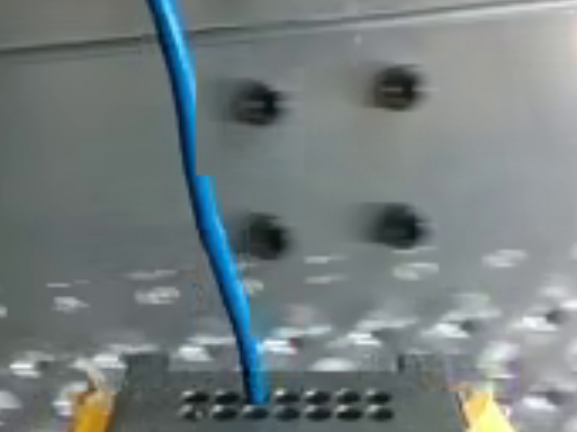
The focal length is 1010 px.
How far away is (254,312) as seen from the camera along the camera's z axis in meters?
0.231

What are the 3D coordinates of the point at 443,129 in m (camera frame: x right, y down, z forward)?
(0.034, -0.019, 0.225)

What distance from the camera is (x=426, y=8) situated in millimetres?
219

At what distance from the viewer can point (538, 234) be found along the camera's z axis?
230 mm

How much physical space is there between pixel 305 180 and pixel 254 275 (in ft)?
0.080

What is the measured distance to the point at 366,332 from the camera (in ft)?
0.765

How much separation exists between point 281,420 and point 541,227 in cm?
12.7

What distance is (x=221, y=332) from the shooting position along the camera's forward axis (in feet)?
0.761

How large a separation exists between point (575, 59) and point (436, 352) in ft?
0.235

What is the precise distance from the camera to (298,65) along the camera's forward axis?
8.70 inches

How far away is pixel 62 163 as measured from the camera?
0.224 metres

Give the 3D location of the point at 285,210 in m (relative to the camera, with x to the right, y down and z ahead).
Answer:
(-0.001, -0.001, 0.227)

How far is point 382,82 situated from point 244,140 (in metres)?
0.032

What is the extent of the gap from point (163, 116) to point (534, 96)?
8.1 centimetres

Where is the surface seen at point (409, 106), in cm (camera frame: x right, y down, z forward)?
(2.6, -2.4, 22.3)

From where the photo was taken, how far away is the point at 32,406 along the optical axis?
23.5cm

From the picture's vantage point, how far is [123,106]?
0.222 metres

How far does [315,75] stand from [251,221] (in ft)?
0.114
